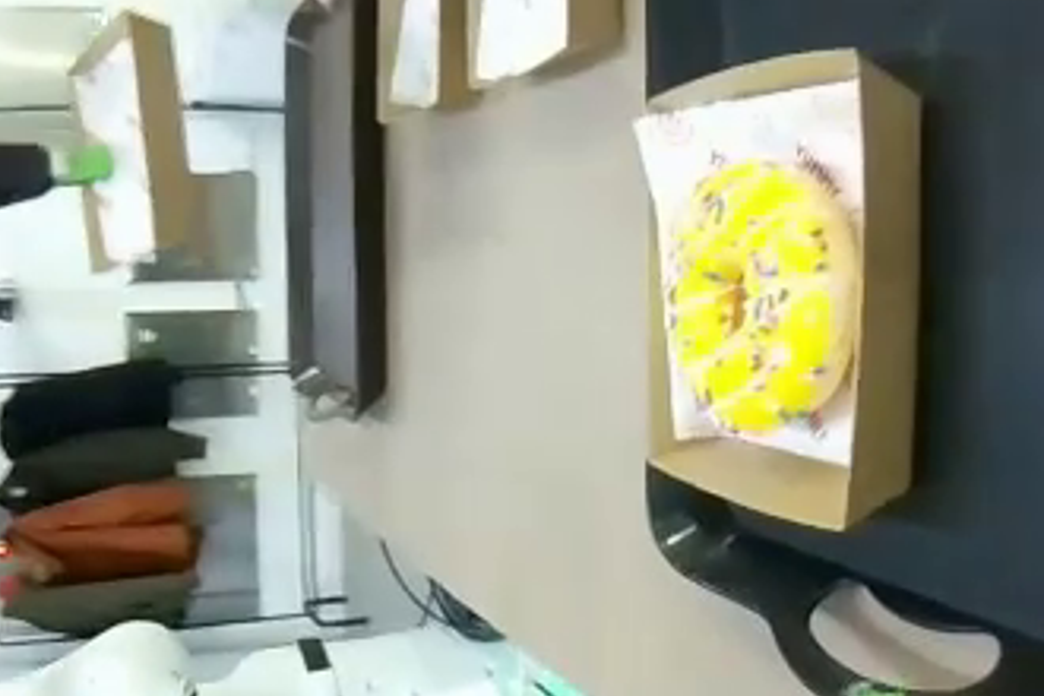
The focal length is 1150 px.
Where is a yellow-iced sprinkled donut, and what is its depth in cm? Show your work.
Location: (764, 292)
Edge pixels: (748, 432), (774, 165)
Span in the image = sqrt((774 - 748)^2 + (432 - 165)^2) = 268 px
Real span: about 9.0 cm
Depth = focal length * real span / span in the image = 1150 * 9.0 / 268 = 38.6 cm
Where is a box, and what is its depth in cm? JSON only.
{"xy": [517, 7], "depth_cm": 62.2}
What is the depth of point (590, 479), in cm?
58.8
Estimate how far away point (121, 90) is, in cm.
66.9
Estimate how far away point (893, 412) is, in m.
0.342
